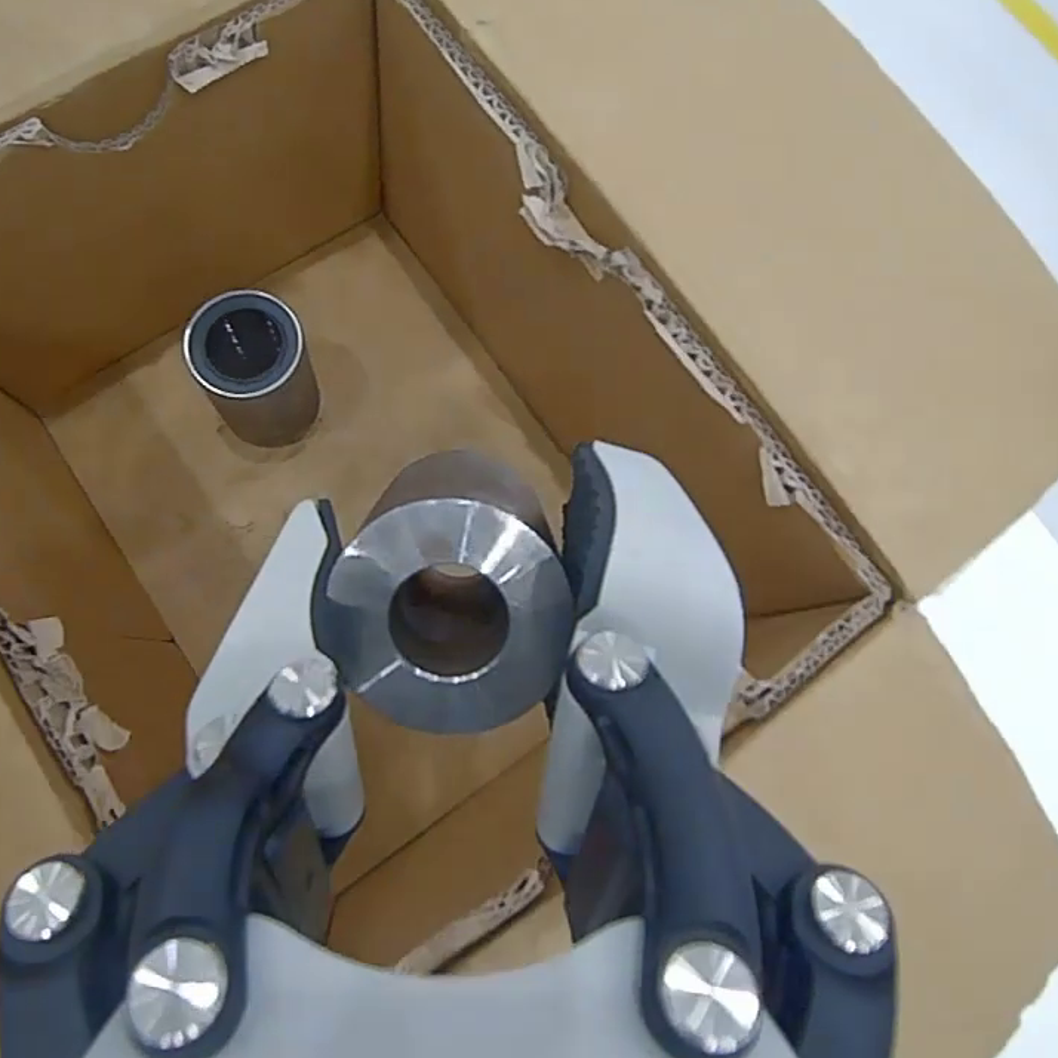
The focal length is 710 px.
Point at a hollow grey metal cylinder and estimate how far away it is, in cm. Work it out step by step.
Position in the image: (245, 348)
Opposite edges: (211, 398), (305, 336)
Size in the image = √((305 − 211)² + (398 − 336)²) = 113 px
Physical size ≈ 4.8 cm
Distance = focal length × physical size ÷ size in the image = 710 × 4.8 ÷ 113 = 30.2 cm
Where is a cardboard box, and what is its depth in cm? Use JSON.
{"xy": [61, 49], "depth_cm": 23.1}
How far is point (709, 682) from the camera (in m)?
0.086
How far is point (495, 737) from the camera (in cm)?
34.2
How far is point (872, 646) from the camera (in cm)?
21.2
